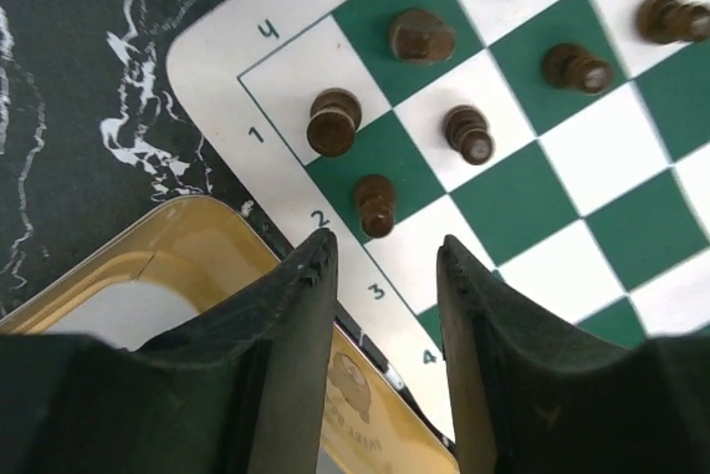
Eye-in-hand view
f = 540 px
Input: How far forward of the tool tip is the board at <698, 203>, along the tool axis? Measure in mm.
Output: 39 millimetres.
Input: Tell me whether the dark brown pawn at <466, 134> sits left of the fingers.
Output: No.
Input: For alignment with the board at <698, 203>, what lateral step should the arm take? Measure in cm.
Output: Right 11.6 centimetres.
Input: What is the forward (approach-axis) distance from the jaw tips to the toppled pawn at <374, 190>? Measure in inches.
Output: 1.3 inches.
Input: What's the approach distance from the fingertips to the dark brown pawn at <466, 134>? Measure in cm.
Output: 3.2 centimetres.
